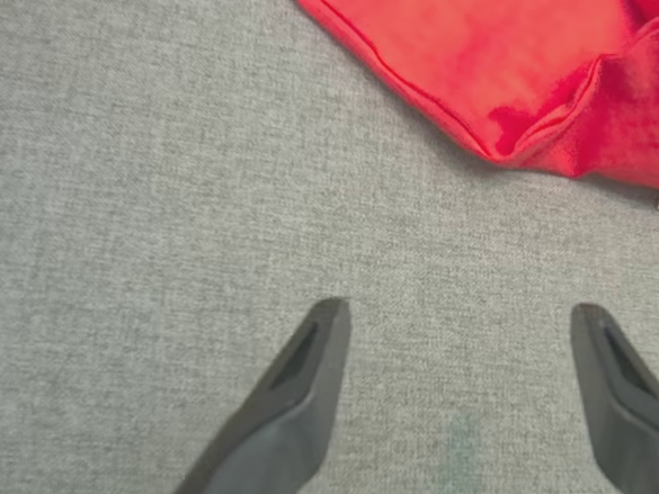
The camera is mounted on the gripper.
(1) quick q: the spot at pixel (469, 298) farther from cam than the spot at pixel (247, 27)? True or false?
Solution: False.
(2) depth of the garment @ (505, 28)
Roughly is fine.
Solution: Approximately 17 centimeters.
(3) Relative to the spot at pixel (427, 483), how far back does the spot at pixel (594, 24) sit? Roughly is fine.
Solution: Approximately 4 centimeters.
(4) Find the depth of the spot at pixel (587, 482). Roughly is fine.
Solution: Approximately 13 centimeters.
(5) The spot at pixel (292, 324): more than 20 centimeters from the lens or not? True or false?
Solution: False.
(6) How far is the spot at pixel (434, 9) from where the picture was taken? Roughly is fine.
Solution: Approximately 18 centimeters.
